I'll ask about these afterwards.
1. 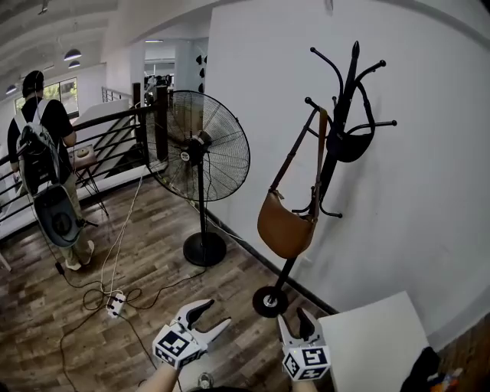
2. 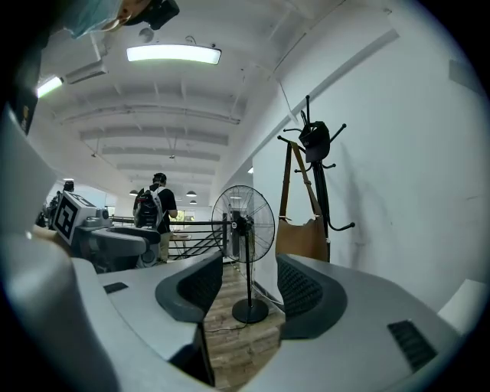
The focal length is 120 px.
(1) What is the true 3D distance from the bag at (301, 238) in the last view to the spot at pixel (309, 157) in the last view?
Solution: 35.2 cm
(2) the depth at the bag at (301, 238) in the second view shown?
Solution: 41.7 cm
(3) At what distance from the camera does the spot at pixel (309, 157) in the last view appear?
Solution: 47.1 cm
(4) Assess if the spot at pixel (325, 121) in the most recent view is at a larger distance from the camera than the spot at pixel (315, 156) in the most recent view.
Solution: Yes
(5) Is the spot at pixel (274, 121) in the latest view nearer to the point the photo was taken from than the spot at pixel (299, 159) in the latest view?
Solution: No
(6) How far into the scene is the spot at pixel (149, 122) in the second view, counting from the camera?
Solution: 234.0 cm
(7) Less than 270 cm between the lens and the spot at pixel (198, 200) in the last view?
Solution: No
